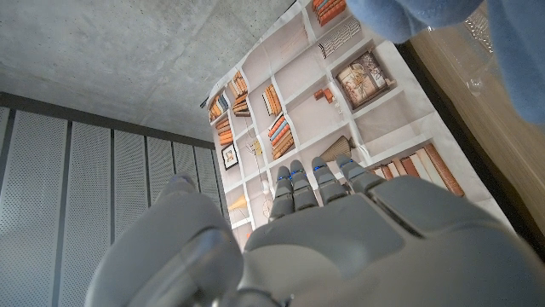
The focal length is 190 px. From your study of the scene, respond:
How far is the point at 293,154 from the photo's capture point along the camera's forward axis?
28.81 inches

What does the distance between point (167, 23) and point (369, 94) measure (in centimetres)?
98.2

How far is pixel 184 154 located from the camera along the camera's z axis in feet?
5.69

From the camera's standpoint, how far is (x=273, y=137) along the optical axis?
80.5 cm

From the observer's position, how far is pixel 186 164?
67.31 inches

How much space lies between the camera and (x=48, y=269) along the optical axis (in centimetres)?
88.4

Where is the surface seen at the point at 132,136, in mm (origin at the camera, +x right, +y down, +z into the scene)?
(-1031, -164, 1424)

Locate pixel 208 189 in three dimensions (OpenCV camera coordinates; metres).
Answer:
(-0.576, 0.258, 1.778)

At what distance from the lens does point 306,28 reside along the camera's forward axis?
0.78 meters

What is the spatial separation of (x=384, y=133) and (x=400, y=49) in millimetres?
248

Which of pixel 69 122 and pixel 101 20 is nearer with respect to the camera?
pixel 101 20

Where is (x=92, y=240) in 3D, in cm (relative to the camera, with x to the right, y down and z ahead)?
(-96.3, 40.0, 103.0)

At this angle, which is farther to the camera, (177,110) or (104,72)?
(177,110)

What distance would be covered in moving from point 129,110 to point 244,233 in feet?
3.92

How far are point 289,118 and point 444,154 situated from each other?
0.47 m

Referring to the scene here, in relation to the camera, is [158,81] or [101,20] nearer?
[101,20]

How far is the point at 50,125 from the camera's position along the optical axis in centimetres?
108.3

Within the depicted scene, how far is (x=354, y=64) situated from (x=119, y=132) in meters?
1.55

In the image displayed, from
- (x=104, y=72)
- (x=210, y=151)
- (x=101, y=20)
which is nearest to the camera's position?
(x=101, y=20)

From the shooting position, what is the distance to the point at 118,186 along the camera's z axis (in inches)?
48.16

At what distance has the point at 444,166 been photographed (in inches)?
18.15

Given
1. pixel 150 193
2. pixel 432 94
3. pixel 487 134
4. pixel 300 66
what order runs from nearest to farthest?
pixel 487 134 → pixel 432 94 → pixel 300 66 → pixel 150 193

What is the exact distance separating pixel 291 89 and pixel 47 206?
1.31 meters
